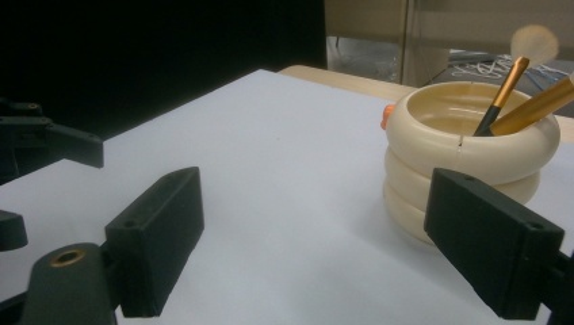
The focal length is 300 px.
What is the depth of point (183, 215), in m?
0.081
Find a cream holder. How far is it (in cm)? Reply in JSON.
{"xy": [435, 118], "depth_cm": 24.8}
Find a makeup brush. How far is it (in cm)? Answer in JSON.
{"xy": [557, 96], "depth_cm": 16.0}
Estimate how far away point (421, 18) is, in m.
1.430
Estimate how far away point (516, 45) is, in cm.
20.1
